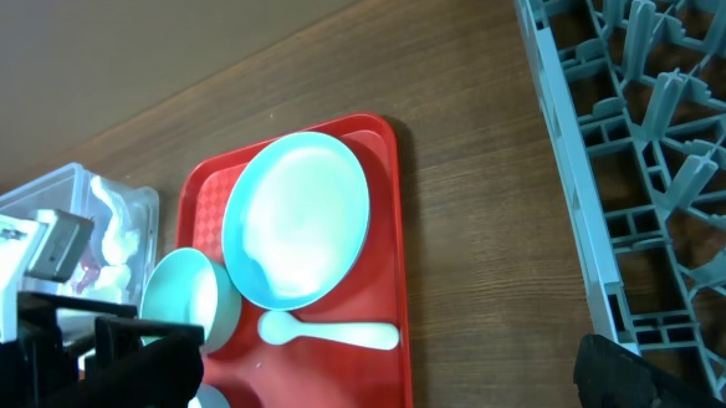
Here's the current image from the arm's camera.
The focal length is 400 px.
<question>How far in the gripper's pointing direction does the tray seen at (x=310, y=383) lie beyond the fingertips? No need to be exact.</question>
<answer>The tray seen at (x=310, y=383): 0.20 m.</answer>
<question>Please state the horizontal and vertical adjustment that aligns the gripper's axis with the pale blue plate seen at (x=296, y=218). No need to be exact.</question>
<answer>The gripper should go 0.10 m to the left and 0.12 m down.</answer>
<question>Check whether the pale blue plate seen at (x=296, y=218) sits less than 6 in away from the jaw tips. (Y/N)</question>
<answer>N</answer>
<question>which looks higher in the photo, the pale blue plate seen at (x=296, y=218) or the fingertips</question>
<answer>In the photo, the pale blue plate seen at (x=296, y=218) appears higher than the fingertips.</answer>
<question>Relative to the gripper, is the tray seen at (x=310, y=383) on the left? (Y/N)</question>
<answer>Y</answer>
